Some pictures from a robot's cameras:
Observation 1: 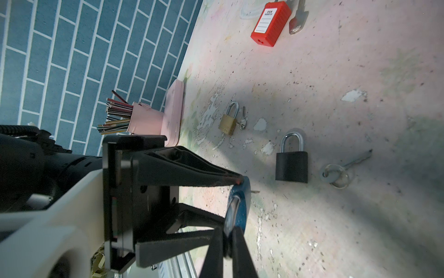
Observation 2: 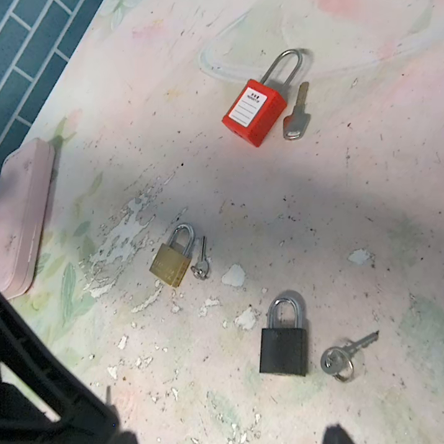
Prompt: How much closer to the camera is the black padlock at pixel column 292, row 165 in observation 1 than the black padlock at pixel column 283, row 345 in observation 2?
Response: 12.5 centimetres

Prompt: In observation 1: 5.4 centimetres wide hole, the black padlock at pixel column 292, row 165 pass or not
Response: Yes

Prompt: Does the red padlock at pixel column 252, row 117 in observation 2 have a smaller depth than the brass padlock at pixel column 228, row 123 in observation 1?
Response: No

